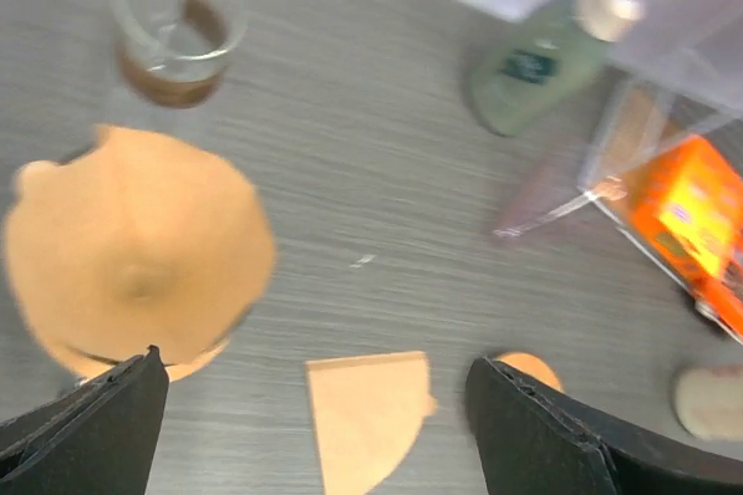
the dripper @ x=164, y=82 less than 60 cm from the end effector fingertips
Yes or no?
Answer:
Yes
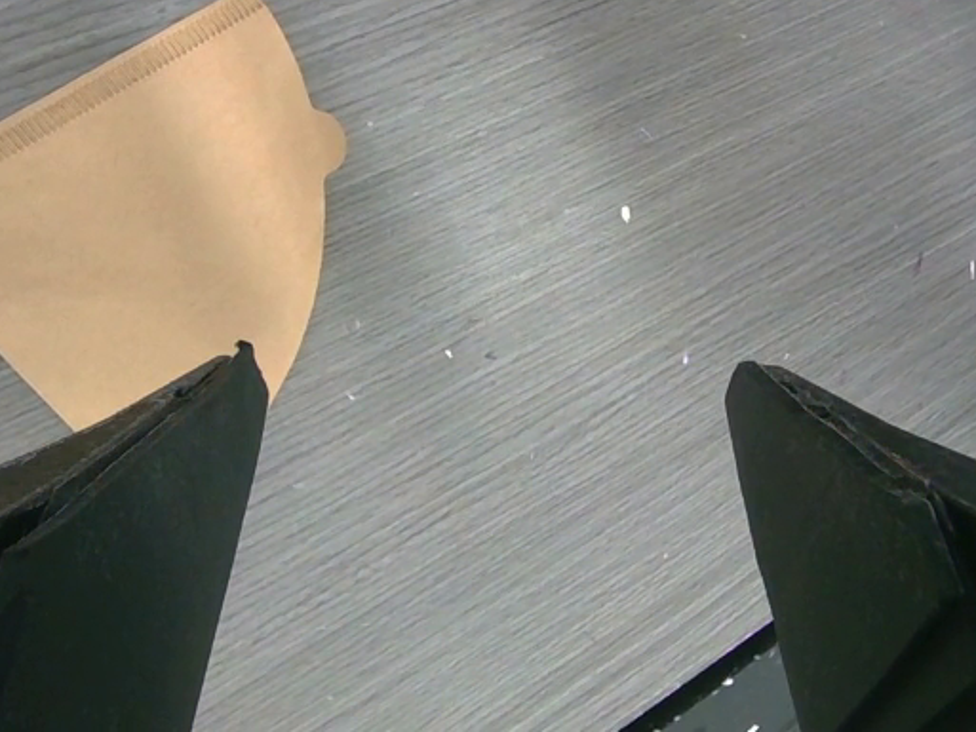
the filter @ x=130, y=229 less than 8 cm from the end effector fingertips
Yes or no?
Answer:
No
